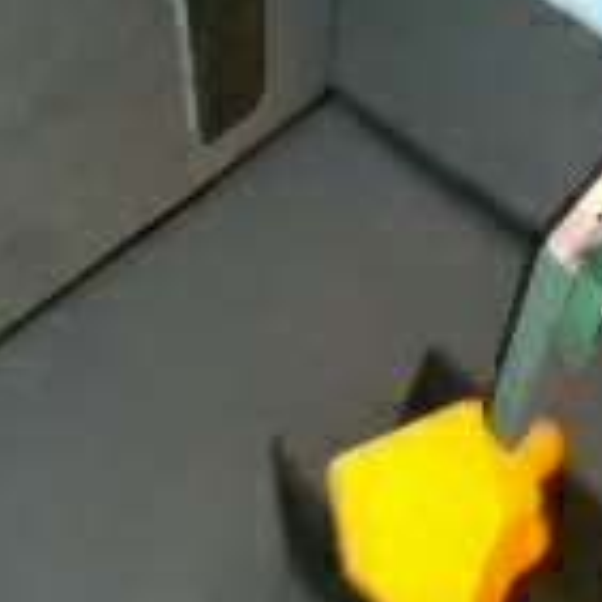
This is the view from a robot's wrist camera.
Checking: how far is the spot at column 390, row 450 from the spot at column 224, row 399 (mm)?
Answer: 162
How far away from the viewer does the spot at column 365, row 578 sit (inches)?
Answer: 9.5
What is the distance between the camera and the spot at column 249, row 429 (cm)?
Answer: 36.8
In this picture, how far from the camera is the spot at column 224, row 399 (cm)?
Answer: 38.1
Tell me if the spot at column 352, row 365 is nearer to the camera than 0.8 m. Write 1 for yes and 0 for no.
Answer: 1
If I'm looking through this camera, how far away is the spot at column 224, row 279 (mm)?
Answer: 434
